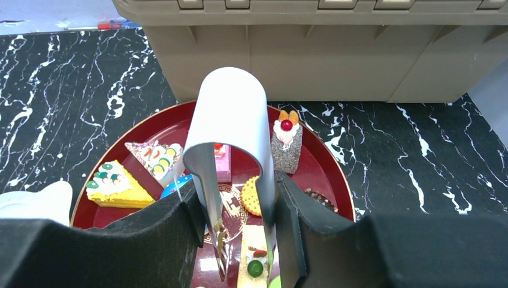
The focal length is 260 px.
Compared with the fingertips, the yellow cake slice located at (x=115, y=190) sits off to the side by 5in left.
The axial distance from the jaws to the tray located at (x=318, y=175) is 4in.
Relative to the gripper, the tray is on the right.
